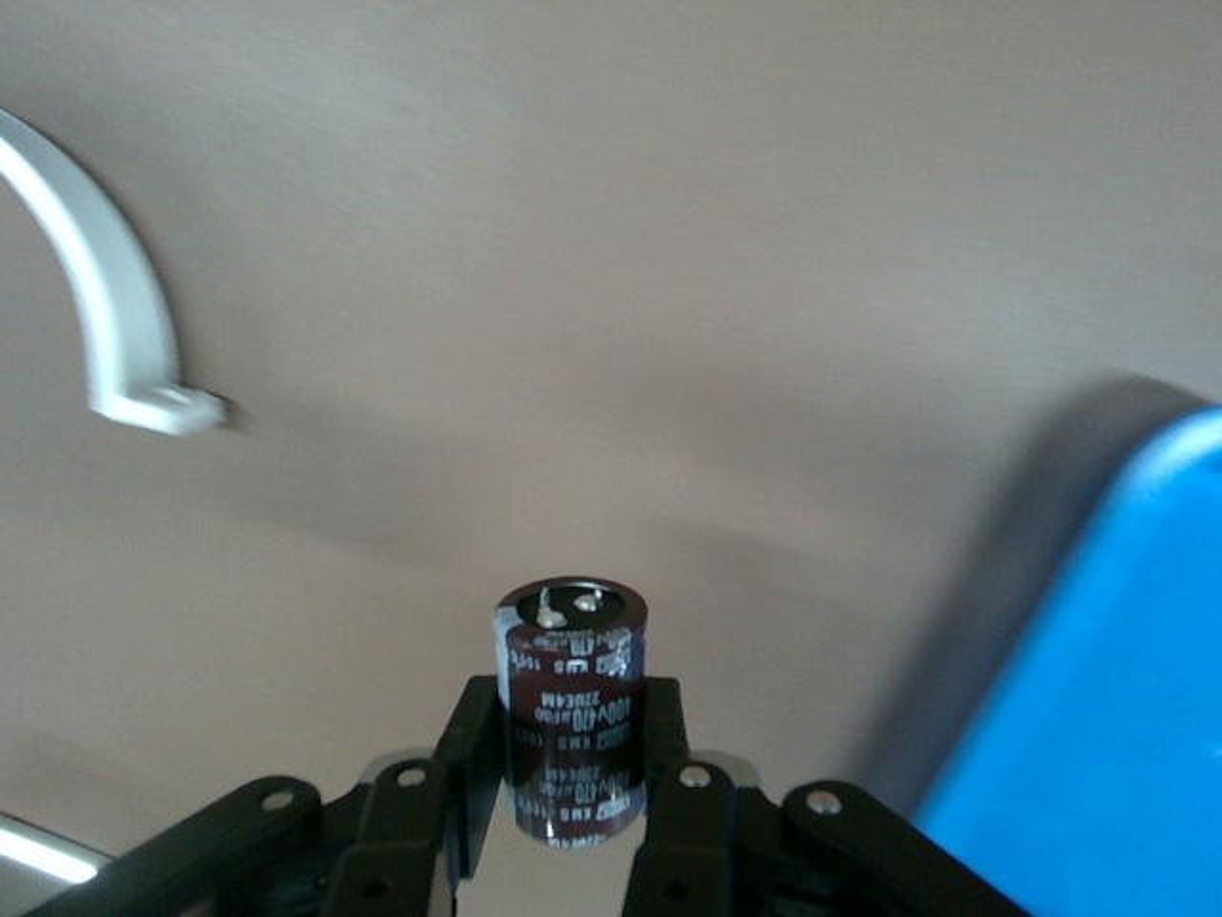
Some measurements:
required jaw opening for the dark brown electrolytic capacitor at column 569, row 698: 1.1 inches
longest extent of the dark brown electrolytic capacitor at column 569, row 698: 2.1 inches
